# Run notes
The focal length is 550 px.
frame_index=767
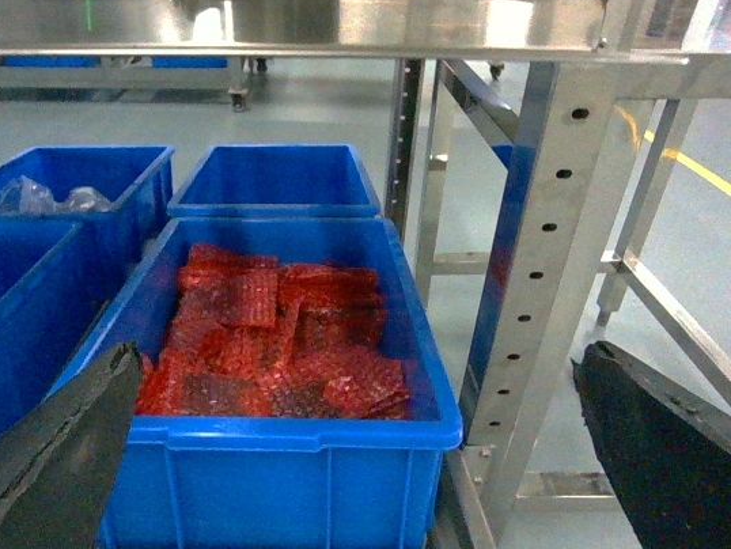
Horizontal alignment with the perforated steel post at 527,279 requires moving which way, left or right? right
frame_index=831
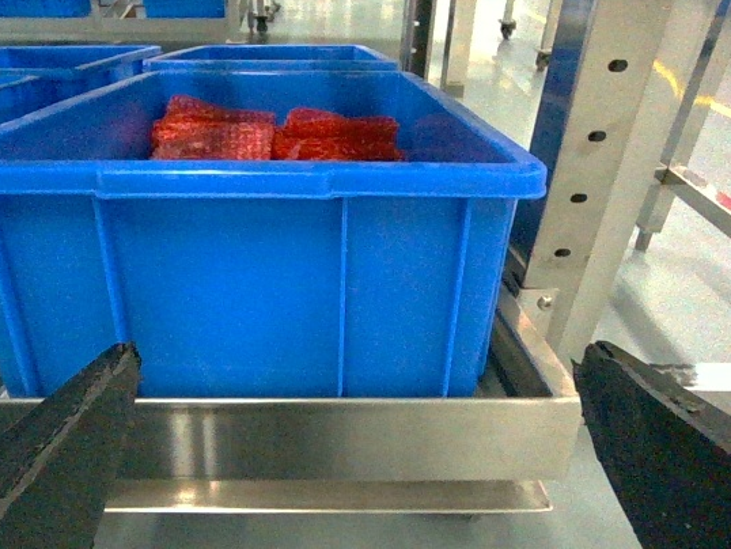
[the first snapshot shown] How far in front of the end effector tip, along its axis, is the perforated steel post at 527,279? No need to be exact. Roughly 32cm.
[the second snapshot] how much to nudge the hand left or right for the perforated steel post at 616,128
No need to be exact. It's 20cm to the right.
